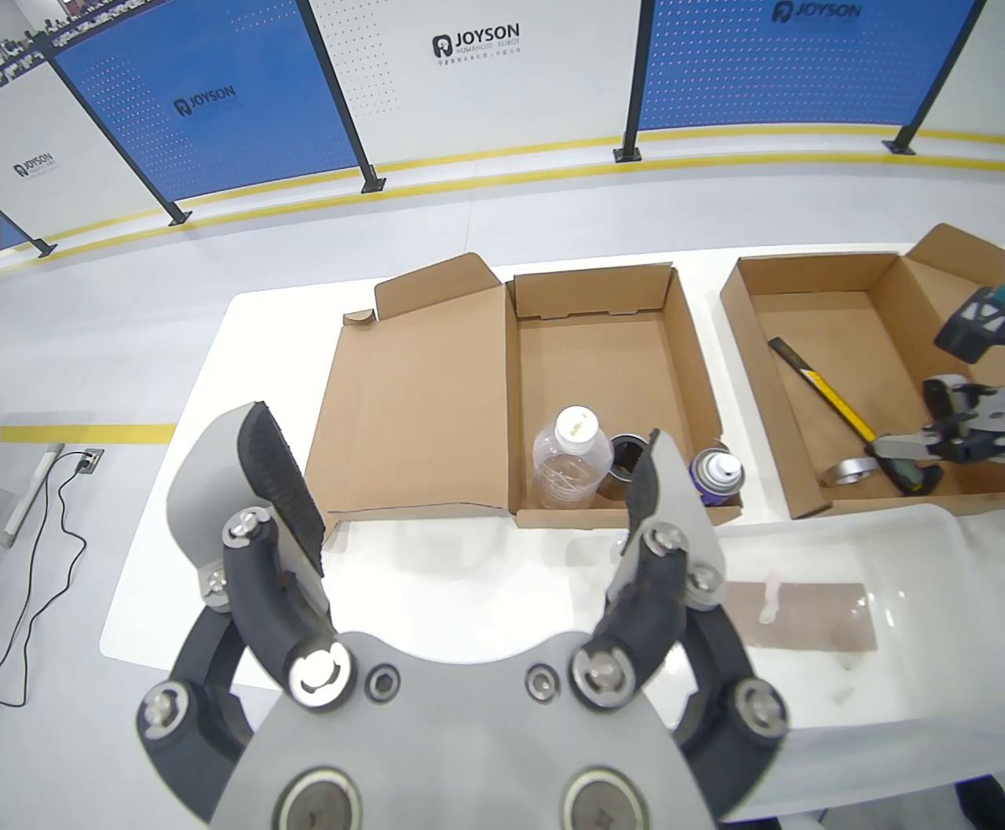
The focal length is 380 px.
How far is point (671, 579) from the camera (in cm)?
7.7
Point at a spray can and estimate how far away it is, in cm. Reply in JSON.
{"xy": [717, 471], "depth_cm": 31.5}
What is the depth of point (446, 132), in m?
2.035
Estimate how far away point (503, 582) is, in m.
0.402
